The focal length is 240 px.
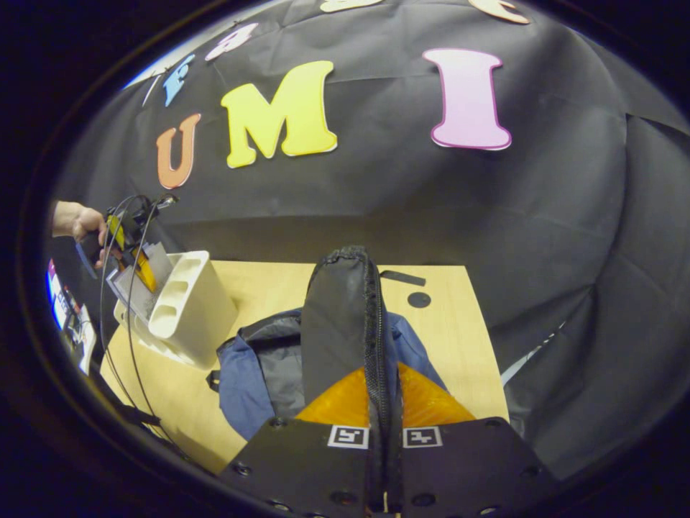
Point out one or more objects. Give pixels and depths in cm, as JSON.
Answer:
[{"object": "light wooden table", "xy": [459, 345], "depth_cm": 39.5}]

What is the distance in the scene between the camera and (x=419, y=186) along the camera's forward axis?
0.49 meters

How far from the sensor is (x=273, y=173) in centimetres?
59.4

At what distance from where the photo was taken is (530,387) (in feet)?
1.90

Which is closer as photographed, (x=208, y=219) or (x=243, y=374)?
(x=243, y=374)

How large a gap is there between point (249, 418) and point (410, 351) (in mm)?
323

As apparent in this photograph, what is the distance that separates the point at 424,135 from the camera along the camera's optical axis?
41.9 centimetres

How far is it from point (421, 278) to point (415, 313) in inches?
5.44

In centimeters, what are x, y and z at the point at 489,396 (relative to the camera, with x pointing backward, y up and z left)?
(-27.9, -25.9, -23.4)

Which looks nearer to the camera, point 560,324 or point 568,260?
point 568,260

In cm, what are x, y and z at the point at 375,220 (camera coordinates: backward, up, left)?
(-58.4, 11.1, -7.5)

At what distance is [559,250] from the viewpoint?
1.416 feet

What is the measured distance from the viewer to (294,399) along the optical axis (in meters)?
0.32

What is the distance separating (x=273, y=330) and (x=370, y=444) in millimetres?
407

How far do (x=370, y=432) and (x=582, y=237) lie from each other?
697mm

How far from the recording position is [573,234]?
0.39 metres

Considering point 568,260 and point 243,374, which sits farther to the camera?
point 568,260

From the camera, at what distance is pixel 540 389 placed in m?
0.51
